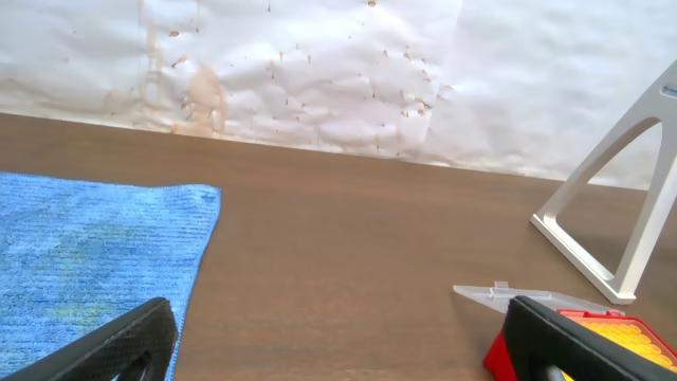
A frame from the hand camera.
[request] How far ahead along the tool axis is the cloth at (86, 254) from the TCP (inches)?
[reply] about 7.0 in
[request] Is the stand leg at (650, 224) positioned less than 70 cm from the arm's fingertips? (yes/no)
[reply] yes
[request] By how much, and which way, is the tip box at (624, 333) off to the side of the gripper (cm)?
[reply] right 22.8 cm
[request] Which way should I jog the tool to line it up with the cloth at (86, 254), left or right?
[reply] left
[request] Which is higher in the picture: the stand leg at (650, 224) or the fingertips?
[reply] the stand leg at (650, 224)
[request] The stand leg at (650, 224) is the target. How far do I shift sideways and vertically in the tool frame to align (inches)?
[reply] right 13.1 in; down 4.9 in
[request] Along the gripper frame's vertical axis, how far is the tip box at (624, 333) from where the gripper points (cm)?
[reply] down 15.1 cm
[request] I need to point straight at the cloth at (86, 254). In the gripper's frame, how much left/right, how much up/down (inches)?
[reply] left 9.7 in; down 4.9 in
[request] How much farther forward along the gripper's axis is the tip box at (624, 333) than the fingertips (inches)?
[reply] about 5.4 in
